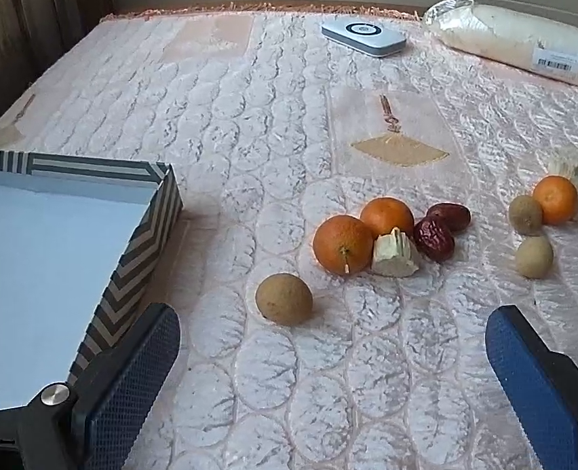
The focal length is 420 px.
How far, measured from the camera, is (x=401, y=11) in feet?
1.810

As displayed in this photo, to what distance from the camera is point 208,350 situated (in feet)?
0.677

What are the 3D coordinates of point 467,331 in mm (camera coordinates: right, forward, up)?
(94, 206, -53)

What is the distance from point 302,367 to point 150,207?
11.8 centimetres

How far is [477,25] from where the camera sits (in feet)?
1.298

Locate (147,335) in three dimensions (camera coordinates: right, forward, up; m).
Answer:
(-0.036, 0.101, -0.026)

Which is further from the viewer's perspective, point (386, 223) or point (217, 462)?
point (386, 223)

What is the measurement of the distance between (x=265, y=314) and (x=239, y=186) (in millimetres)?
110

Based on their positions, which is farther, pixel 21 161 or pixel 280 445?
pixel 21 161

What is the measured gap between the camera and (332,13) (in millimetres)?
528

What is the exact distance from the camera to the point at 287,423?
181mm

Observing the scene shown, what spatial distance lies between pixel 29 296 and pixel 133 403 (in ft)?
0.613

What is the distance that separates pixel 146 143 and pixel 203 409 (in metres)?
0.226

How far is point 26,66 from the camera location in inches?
21.75

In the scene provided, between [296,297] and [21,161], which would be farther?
[21,161]

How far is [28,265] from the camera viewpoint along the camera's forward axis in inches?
9.50

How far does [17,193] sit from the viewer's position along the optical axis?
0.289 metres

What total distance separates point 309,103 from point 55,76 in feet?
1.088

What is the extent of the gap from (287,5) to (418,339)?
0.539 m

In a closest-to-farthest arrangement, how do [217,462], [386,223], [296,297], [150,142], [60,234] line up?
[217,462]
[296,297]
[386,223]
[60,234]
[150,142]

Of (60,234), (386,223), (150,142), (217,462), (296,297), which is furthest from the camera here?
(150,142)

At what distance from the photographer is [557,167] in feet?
0.913

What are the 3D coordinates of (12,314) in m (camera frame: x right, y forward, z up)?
(-0.172, 0.216, -0.052)
